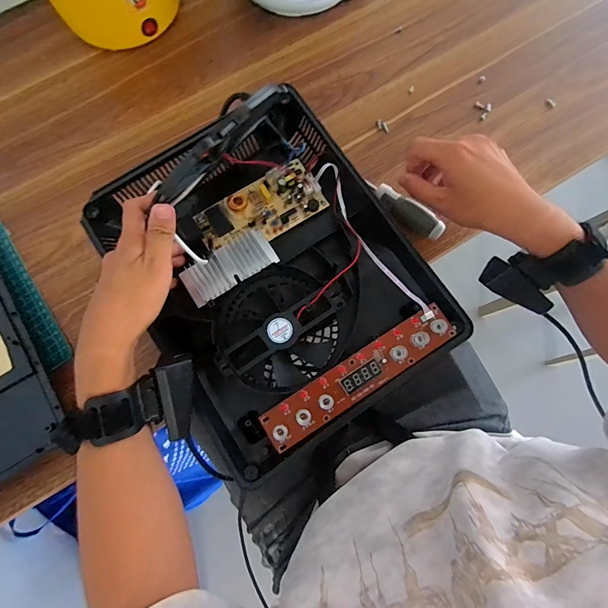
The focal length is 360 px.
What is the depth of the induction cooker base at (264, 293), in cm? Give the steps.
Edges: (172, 145), (348, 426)
Real span ≈ 35.2 cm
Span in pixels = sqrt((348 - 172)^2 + (426 - 145)^2) = 332 px
Depth = focal length * real span / span in pixels = 360 * 35.2 / 332 = 38.2 cm
